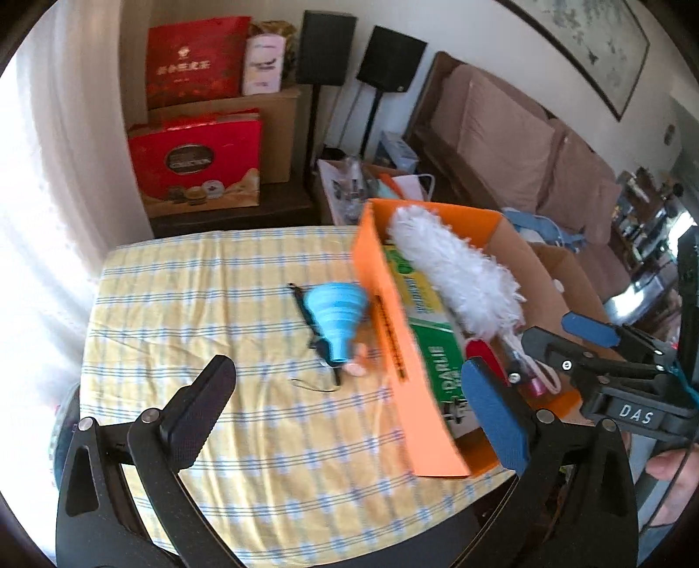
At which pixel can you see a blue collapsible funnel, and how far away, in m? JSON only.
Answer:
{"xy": [334, 315], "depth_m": 0.261}

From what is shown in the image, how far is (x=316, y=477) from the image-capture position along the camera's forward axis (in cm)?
20.1

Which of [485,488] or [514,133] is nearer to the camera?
[485,488]

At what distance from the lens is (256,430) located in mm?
216

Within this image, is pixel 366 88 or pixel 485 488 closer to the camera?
pixel 485 488

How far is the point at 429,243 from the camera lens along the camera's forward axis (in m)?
0.300

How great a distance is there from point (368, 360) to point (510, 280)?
185 millimetres

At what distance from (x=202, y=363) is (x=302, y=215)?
0.515m

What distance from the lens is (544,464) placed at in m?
0.044

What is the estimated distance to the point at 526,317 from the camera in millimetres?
340

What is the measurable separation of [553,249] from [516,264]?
7.86 inches

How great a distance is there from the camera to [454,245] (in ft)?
0.967

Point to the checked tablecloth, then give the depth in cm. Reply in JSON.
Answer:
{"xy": [219, 306], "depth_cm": 28.1}

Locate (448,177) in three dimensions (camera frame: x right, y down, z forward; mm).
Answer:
(302, -317, 720)

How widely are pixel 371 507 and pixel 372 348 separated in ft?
0.566

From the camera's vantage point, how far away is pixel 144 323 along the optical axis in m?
0.245

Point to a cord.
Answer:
(301, 303)

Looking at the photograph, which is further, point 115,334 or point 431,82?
point 431,82

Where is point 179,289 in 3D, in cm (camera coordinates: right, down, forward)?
(-19.9, 0.6, 28.0)

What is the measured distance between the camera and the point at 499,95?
68.5cm

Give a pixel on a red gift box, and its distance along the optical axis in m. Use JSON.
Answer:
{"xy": [197, 166], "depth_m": 0.491}
